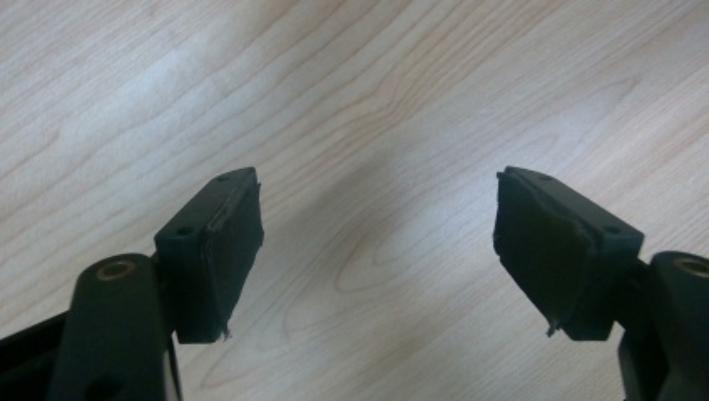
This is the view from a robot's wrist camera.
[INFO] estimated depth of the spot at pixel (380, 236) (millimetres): 168
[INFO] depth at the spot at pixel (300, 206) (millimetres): 165
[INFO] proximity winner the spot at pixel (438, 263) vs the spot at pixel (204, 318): spot at pixel (204, 318)
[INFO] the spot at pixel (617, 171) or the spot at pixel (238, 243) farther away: spot at pixel (617, 171)
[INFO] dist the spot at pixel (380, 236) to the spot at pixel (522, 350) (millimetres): 89
